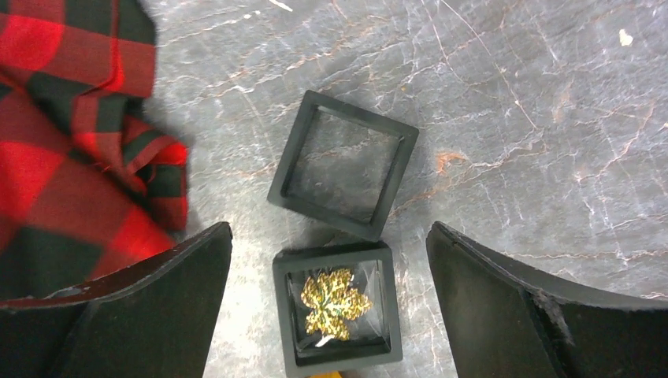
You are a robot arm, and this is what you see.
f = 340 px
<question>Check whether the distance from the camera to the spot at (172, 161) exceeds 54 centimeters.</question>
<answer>no</answer>
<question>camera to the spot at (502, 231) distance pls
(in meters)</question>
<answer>0.211 meters</answer>
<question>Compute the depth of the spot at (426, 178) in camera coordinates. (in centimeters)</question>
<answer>21.2 centimeters</answer>
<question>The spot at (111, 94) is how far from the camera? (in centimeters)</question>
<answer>20.8 centimeters</answer>
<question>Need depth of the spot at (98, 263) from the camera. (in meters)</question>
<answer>0.175 meters</answer>
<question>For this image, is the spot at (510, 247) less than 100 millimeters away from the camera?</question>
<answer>no</answer>
